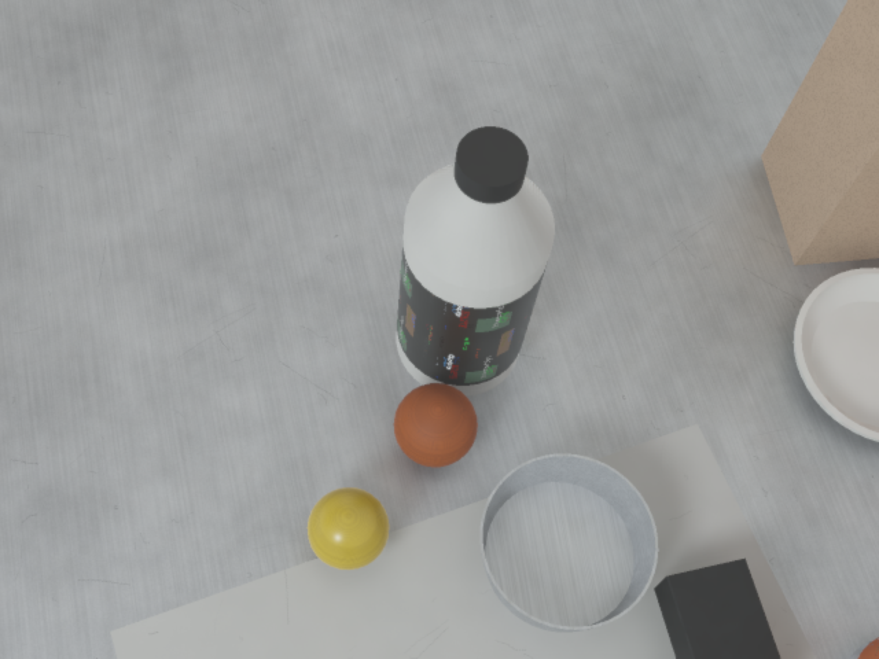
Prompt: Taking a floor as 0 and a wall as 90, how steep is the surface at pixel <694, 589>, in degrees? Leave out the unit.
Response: 0

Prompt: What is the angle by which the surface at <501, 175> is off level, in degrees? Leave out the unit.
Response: 0

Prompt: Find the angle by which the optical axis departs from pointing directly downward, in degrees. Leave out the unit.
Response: 26

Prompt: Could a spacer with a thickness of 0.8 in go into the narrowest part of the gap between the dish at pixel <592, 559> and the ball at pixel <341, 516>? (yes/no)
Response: Yes

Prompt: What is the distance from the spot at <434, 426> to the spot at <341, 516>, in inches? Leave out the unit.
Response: 2.5

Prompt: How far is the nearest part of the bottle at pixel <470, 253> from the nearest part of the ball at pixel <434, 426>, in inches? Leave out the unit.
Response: 0.2

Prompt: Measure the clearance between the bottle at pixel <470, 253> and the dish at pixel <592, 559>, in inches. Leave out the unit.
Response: 2.1

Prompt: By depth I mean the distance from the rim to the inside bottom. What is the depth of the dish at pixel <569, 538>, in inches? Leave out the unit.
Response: 1.1

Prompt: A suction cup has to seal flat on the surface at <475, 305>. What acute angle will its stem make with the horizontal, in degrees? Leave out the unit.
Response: 1

